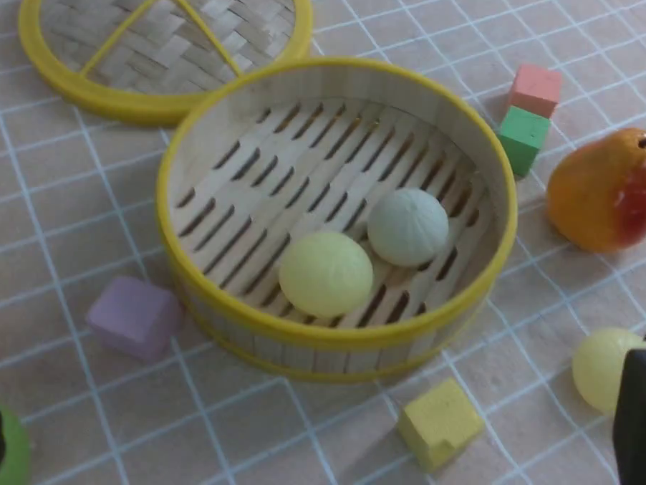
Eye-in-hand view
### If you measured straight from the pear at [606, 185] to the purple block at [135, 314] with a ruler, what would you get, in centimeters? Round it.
Roughly 30 centimeters.

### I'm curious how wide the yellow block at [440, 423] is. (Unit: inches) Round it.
About 2 inches.

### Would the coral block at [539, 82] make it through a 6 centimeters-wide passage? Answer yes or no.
Yes.

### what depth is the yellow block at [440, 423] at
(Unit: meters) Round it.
It's about 0.36 meters away.

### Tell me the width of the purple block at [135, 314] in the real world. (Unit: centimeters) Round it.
5 centimeters

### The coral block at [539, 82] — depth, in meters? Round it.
It's about 0.51 meters away.

